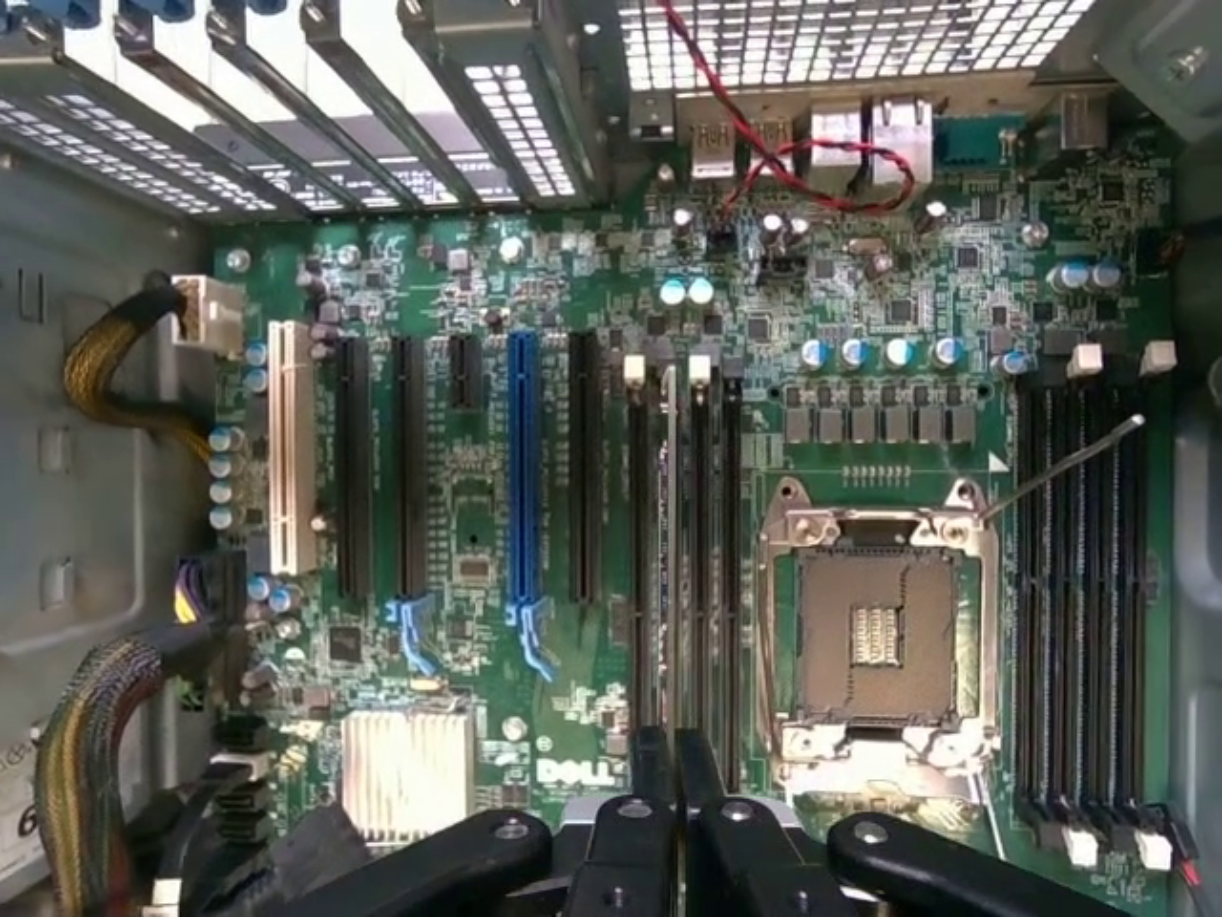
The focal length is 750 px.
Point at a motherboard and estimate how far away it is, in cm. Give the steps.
Position in the image: (566, 478)
Opposite edges: (212, 510), (1165, 517)
Apparent size = sqrt((1165 - 212)^2 + (517 - 510)^2) = 953 px
Real size ≈ 31.7 cm
Depth = focal length * real size / apparent size = 750 * 31.7 / 953 = 24.9 cm
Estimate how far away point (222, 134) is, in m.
0.197
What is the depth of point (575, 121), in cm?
19.5
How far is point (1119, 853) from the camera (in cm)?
22.5
